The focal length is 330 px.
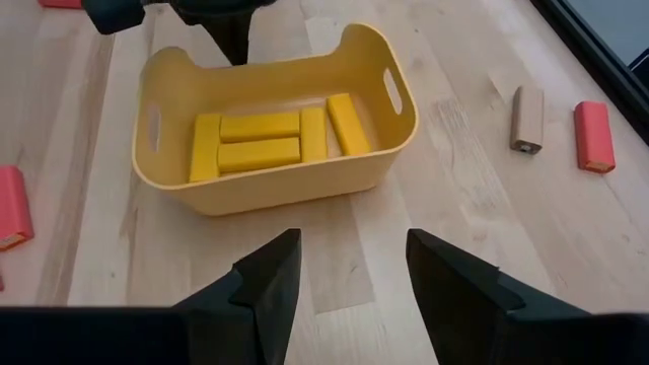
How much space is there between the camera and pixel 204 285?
0.831 feet

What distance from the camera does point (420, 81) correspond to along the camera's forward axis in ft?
1.174

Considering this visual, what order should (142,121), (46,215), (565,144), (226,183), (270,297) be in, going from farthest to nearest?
(565,144)
(46,215)
(142,121)
(226,183)
(270,297)

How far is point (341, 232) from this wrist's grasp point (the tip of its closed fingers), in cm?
16.6

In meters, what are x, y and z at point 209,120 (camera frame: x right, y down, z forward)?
(-0.110, -0.060, 0.307)

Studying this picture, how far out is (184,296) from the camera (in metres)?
0.249

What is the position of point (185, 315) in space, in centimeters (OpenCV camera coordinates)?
(-1.5, 1.4, 3.4)

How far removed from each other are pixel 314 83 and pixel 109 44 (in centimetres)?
26.7

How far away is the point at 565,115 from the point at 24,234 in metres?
0.511

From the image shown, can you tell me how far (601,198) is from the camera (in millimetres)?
288

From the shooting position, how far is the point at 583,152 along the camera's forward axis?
301mm

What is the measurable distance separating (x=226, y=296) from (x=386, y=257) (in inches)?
8.55

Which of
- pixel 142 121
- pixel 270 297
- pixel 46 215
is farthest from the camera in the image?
pixel 46 215

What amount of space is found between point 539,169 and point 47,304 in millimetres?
429

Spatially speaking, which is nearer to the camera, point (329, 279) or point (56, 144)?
point (329, 279)

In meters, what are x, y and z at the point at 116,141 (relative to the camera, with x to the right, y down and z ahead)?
(-0.207, -0.042, 0.320)

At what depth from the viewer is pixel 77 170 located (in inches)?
11.97

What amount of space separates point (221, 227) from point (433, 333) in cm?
22.3

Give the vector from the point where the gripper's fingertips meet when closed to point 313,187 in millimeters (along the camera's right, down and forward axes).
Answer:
(-20, -16, 143)

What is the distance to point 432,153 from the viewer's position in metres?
0.312

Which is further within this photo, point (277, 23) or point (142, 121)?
point (277, 23)

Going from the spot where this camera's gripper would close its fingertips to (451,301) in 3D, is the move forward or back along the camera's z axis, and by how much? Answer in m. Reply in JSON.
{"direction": "back", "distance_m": 0.033}

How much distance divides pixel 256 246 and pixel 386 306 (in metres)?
0.113

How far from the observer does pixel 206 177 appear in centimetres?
28.1

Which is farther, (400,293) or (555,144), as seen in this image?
(555,144)

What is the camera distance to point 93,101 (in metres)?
0.345

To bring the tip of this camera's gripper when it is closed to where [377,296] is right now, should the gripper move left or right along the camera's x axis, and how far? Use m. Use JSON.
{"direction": "right", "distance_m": 0.029}
